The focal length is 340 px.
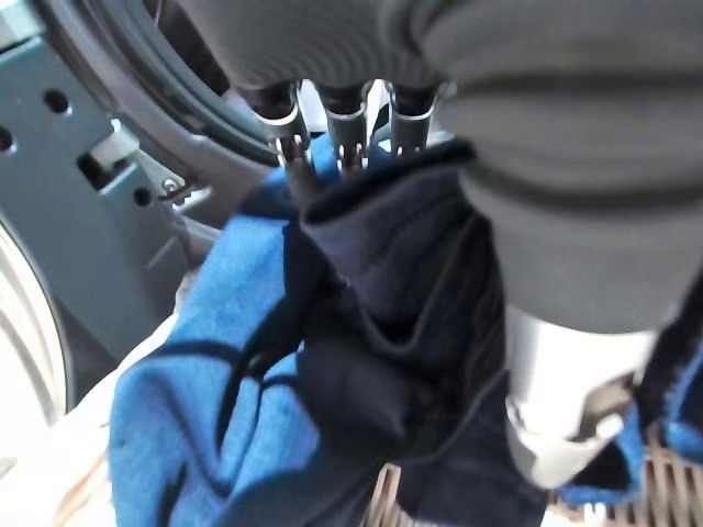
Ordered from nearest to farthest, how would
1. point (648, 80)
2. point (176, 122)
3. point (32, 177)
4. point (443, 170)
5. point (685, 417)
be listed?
point (648, 80), point (443, 170), point (685, 417), point (32, 177), point (176, 122)

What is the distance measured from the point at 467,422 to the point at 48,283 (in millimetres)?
206

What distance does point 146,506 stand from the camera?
7.9cm

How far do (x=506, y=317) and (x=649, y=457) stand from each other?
0.457 ft

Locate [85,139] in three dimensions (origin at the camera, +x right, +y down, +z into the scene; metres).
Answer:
(-0.149, -0.079, 0.189)

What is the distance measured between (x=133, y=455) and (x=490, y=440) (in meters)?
0.09

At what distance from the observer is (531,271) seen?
0.156 feet

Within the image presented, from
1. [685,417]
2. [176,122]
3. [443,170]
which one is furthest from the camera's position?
[176,122]

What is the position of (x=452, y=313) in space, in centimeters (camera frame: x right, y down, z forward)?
(2.4, 0.8, 8.7)

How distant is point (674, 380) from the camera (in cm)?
10.6

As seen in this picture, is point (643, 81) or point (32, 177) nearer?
point (643, 81)

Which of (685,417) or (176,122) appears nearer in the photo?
(685,417)

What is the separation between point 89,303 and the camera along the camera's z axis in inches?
7.54

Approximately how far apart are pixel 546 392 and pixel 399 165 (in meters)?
0.05

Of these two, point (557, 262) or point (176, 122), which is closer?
point (557, 262)

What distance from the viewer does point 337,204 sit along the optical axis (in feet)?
0.25

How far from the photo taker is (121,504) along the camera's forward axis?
3.08 inches

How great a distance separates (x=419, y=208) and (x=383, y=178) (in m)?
0.01

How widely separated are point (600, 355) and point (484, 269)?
39 mm

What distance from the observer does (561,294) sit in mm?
47

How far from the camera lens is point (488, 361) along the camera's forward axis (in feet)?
0.29

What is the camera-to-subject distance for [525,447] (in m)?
0.07

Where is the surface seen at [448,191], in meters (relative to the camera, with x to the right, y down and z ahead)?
(0.021, -0.021, 0.079)
